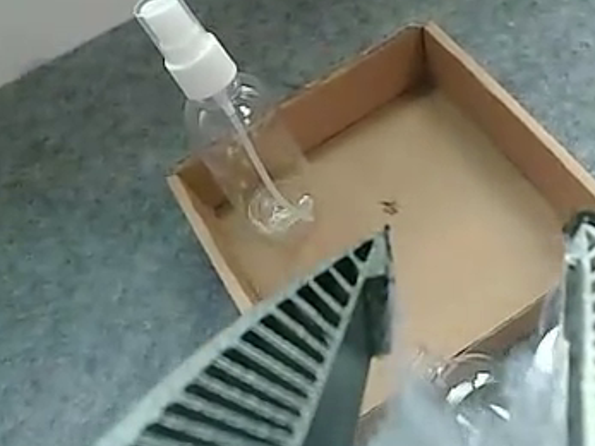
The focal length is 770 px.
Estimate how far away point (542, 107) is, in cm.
40.9
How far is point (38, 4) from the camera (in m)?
0.456
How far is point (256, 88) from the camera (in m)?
0.327
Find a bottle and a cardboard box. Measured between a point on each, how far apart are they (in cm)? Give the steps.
Bottle: pixel (246, 144), depth ≈ 33.0 cm
Cardboard box: pixel (417, 144), depth ≈ 40.5 cm
Difference across the image ≈ 7.4 cm
Depth difference = 40.5 - 33.0 = 7.5 cm
Distance = sqrt(difference across the image^2 + depth difference^2) = sqrt(7.4^2 + 7.5^2) = 10.5 cm
